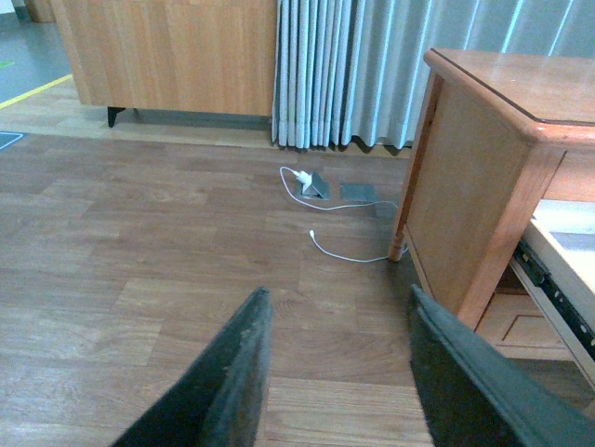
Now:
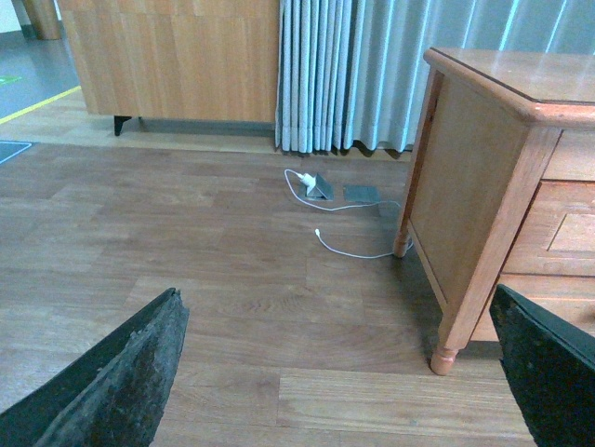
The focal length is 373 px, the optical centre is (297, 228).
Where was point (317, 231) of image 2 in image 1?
[311, 232]
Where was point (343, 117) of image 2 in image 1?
[341, 113]
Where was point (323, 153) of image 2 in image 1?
[320, 148]
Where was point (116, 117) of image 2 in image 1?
[110, 108]
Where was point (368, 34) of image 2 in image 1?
[368, 28]
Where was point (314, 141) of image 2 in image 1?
[312, 136]
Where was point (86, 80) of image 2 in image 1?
[78, 70]
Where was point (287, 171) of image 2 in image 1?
[283, 169]
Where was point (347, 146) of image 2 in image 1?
[345, 142]
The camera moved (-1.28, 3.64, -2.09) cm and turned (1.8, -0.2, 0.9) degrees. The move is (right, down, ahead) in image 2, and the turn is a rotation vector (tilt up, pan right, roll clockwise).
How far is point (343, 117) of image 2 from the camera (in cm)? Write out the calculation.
Match in image 1: (341, 113)
Lens distortion: small
Corrected for the turn = (341, 113) rotated by (-1.8, 0.2, -0.9) degrees = (340, 125)
Shift in y = 125 - 117 = 8 px, too small to triangulate
Depth by eye: about 156.4 cm
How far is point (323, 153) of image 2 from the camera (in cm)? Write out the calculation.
Match in image 1: (320, 148)
Lens distortion: small
Corrected for the turn = (320, 148) rotated by (-1.8, 0.2, -0.9) degrees = (320, 160)
Shift in y = 160 - 153 = 7 px, too small to triangulate
Depth by eye: about 165.2 cm
